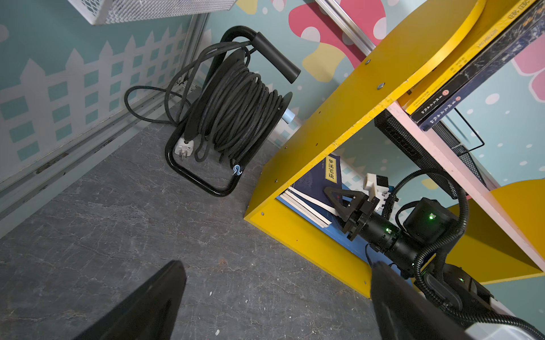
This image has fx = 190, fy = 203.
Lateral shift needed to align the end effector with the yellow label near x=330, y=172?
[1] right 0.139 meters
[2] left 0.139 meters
[1]
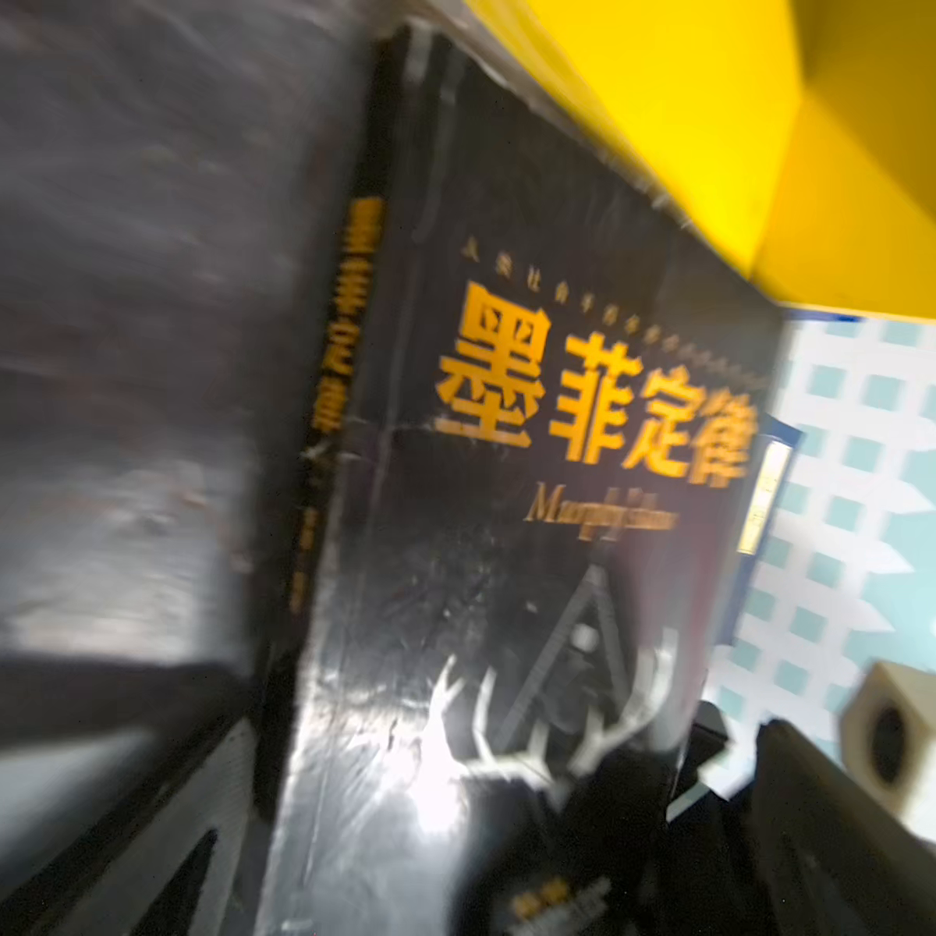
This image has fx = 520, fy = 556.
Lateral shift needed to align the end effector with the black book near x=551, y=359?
right 0.011 meters
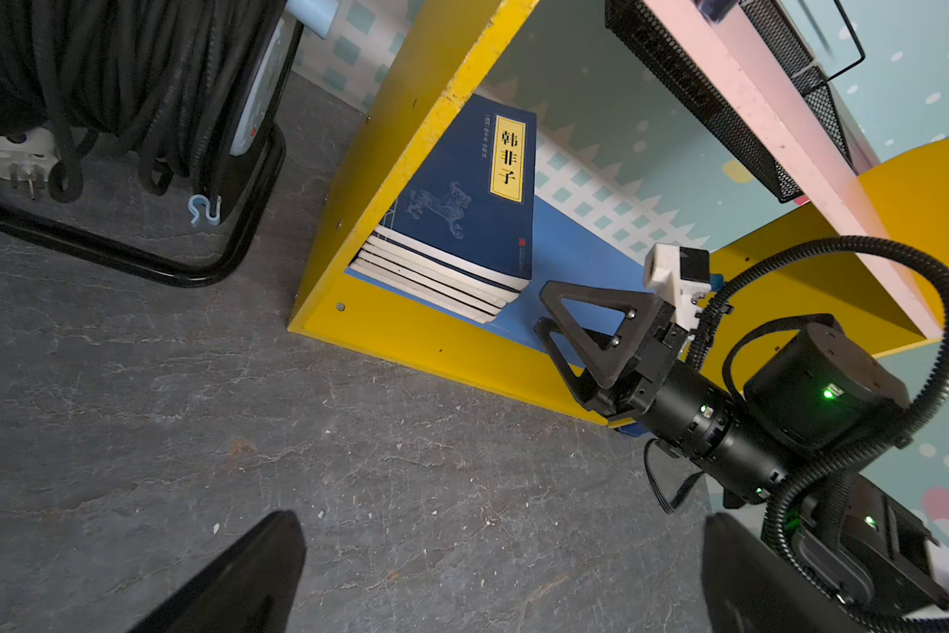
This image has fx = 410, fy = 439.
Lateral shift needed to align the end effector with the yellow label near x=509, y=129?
right 0.013 meters
